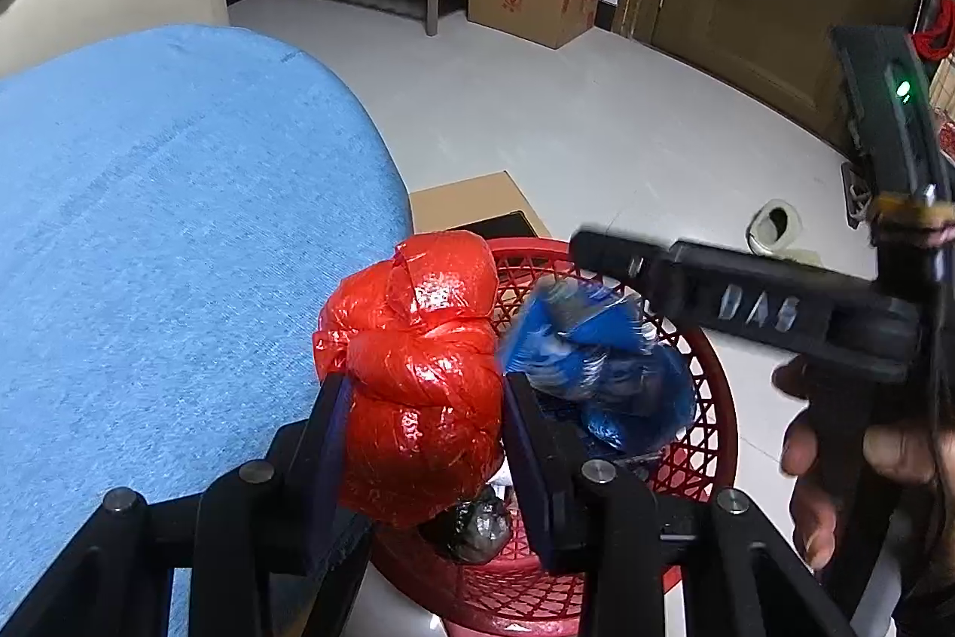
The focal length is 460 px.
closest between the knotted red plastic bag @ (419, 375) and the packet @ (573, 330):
knotted red plastic bag
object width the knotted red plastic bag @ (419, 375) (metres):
0.036
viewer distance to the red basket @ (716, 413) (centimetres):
23.0
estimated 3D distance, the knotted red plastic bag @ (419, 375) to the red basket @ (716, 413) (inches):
9.1
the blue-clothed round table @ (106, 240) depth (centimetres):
24.7
